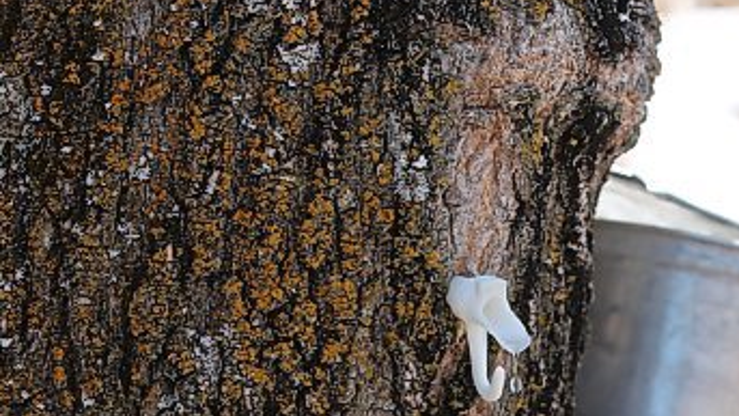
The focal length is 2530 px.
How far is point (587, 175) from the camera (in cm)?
118.7
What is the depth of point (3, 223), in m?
1.10
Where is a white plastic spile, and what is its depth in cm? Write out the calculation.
Pixel: (483, 322)
Endpoints: (477, 276), (498, 397)
Size in pixels = √((498 - 477)² + (397 - 276)²) = 123 px
Actual size ≈ 5.4 cm
Depth = focal length · actual size / size in pixels = 2530 · 5.4 / 123 = 111.1 cm
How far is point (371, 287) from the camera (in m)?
1.11
